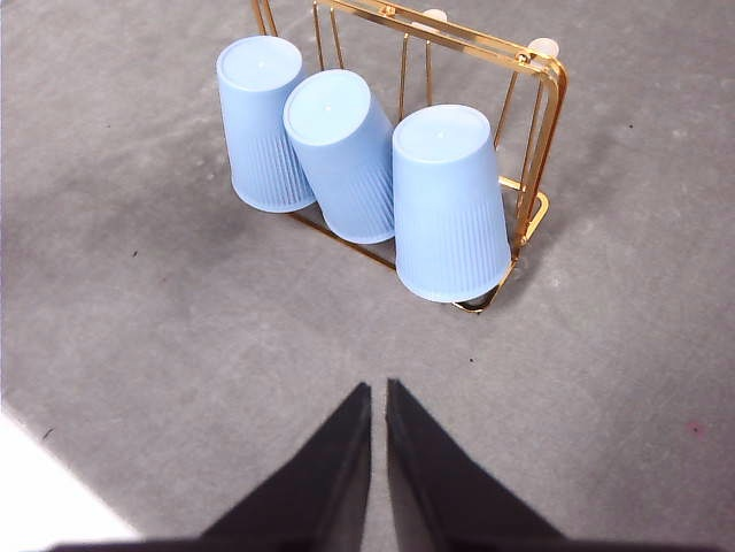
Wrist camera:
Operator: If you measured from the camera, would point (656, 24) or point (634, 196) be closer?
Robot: point (634, 196)
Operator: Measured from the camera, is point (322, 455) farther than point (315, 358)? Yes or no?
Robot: No.
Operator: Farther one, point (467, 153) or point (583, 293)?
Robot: point (583, 293)
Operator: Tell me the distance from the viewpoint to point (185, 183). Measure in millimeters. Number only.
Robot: 496
